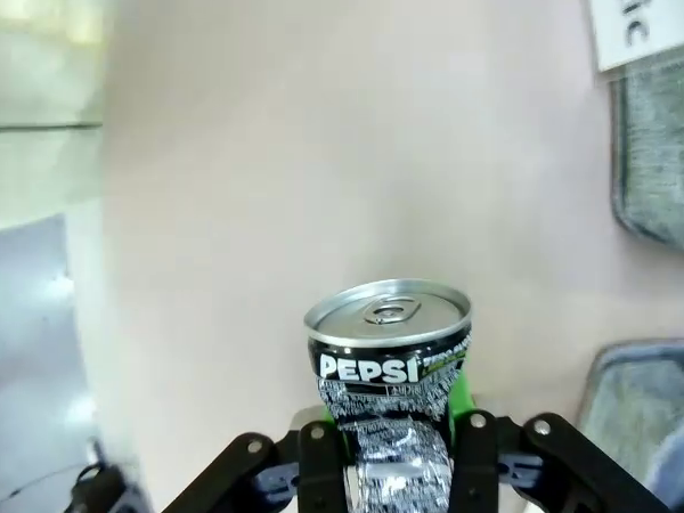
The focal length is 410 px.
**Question:** Not the pixel distance, the real one: how far is the surface at (638,217) from the surface at (511,426), in centimeters? Roughly is fine. Just the number.
**Answer:** 13

**Question:** Is the surface at (279,253) located more distant from the camera compared to the surface at (511,426)? Yes or no?
**Answer:** yes

**Question:** Which one's further back, the surface at (194,236) or the surface at (638,217)?
**Answer:** surface at (194,236)

**Question:** Give the depth of the surface at (477,401) relative to the camera. I need it in centimeters. Roughly is fine. Just the number.
**Answer:** 21

**Question:** Tell me the distance between the camera and the surface at (463,327). I need it in centimeters. Roughly is fine. Just the number.
**Answer:** 11

**Question:** Guess how far the surface at (506,308) is from the lens. I need it in centimeters. Roughly is fine. Just the number.
**Answer:** 20

